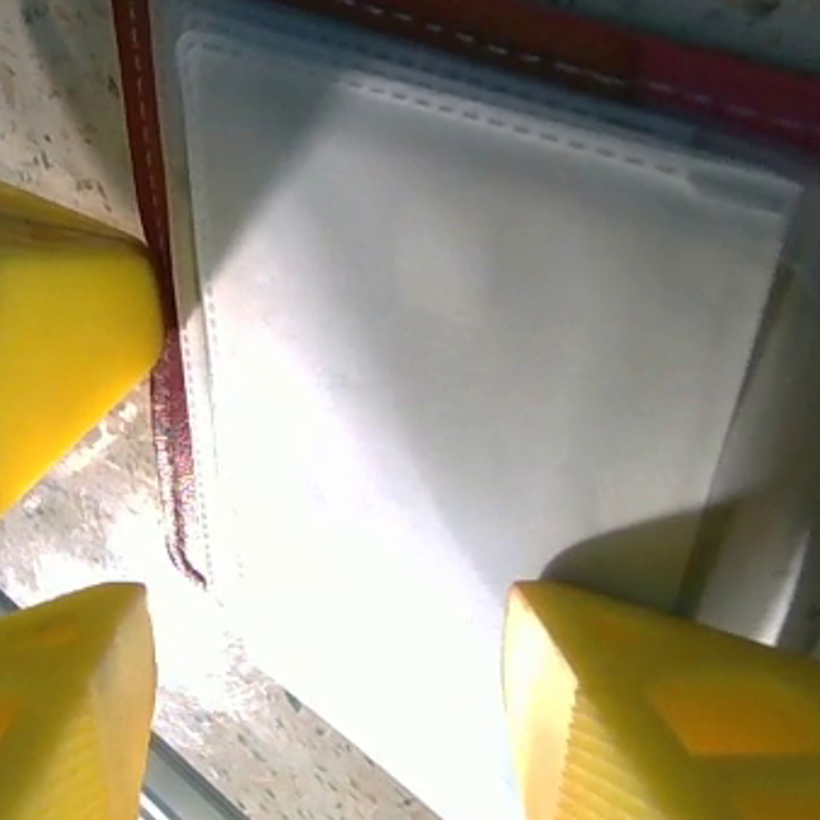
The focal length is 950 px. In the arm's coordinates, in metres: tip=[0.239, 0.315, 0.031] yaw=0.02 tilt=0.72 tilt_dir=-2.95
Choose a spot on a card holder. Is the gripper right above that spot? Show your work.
Card holder: at (627, 69)
Going straight down, the gripper lands at: (410, 547)
Gap right in the picture: about 0.013 m
Gap up in the picture: about 0.055 m
Picture right, in the arm's axes = (cos(yaw), sin(yaw)) = (cos(0.02), sin(0.02)) = (1.000, 0.020)
Picture up, in the arm's axes = (-sin(yaw), cos(yaw)) = (-0.020, 1.000)
Move = gap right * picture right + gap up * picture up = 0.013 * (1.000, 0.020) + 0.055 * (-0.020, 1.000) = (0.012, 0.055) m
Target = tip + move = (0.239, 0.315) + (0.012, 0.055) = (0.251, 0.370) m
Distance to move = sqrt(0.012^2 + 0.055^2) = 0.056 m
Lined up (within 0.02 m)? 0.056 >= 0.02, so no
